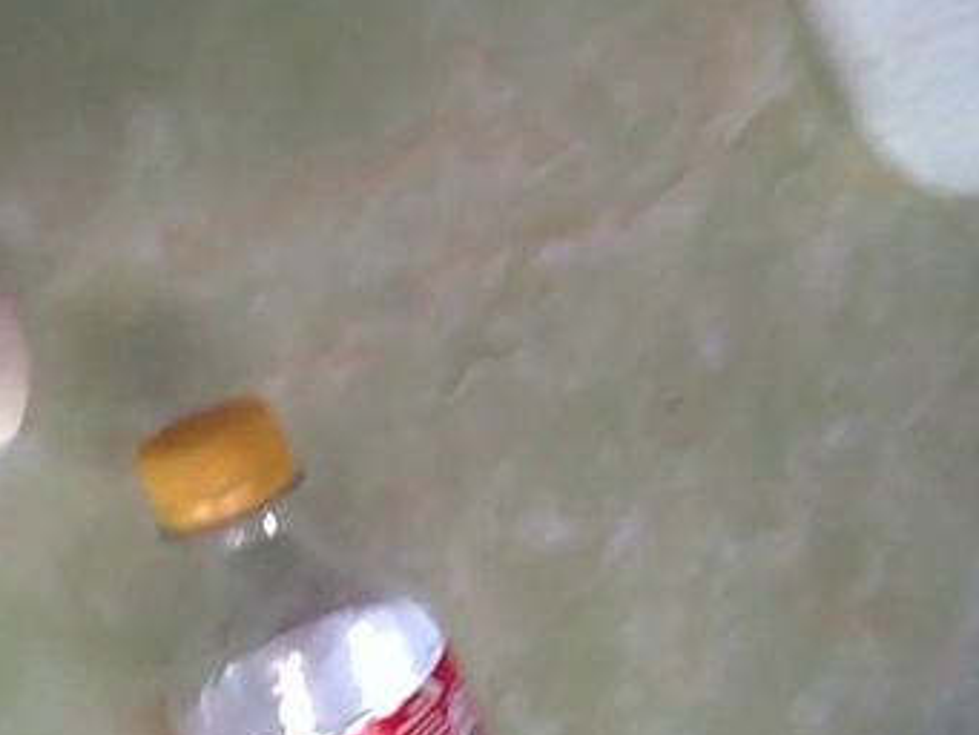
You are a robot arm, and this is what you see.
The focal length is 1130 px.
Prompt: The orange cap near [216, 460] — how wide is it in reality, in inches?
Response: Approx. 1.2 in

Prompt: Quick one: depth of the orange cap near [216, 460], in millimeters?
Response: Approx. 217 mm

